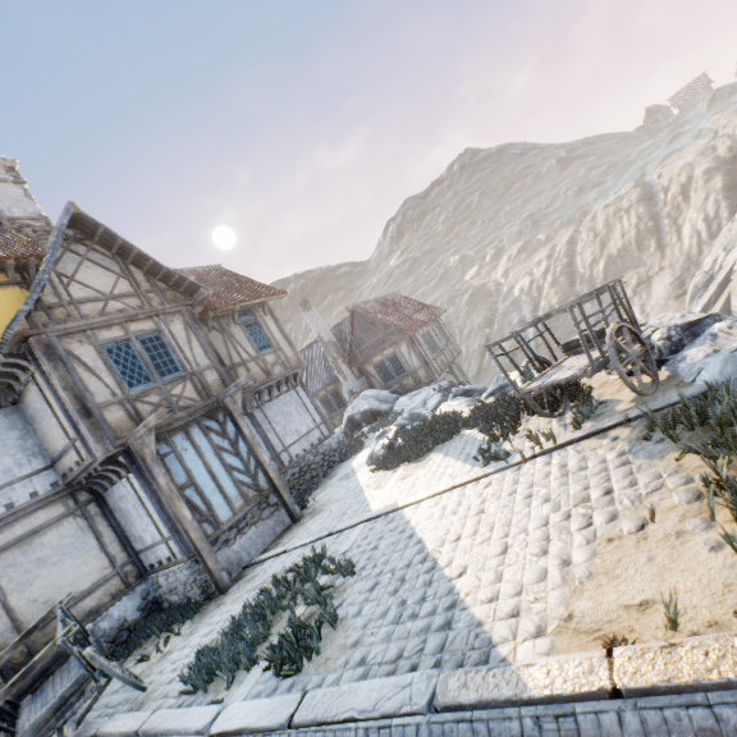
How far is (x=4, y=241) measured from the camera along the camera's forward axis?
38.5 ft

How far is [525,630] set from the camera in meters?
3.57

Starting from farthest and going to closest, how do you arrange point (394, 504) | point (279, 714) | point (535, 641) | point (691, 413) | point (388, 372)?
point (388, 372)
point (394, 504)
point (691, 413)
point (279, 714)
point (535, 641)

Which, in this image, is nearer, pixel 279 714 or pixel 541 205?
pixel 279 714

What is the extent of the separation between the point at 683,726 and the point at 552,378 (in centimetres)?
483

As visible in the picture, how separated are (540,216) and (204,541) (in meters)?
75.3

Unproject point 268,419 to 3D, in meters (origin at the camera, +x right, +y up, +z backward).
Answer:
(-3.59, -1.79, -14.74)

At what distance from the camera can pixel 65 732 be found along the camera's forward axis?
6809mm

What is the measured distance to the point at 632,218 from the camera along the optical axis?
148ft

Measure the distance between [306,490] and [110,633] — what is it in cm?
625

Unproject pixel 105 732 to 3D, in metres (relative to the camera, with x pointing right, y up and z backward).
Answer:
(-3.73, -5.16, -6.00)

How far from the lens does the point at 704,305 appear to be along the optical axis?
30.2 meters

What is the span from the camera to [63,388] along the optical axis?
892 centimetres

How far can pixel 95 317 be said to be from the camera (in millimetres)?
10092

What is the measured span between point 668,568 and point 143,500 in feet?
33.2

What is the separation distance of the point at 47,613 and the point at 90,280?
7365mm

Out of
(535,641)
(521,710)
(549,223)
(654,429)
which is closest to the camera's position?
(521,710)

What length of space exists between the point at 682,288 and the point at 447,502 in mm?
38084

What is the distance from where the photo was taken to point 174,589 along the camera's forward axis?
983cm

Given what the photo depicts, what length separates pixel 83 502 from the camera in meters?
10.3

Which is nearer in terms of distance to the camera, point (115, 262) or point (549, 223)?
point (115, 262)

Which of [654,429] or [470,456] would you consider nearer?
[654,429]

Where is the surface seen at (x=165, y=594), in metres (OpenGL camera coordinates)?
(-4.91, -5.46, -10.13)
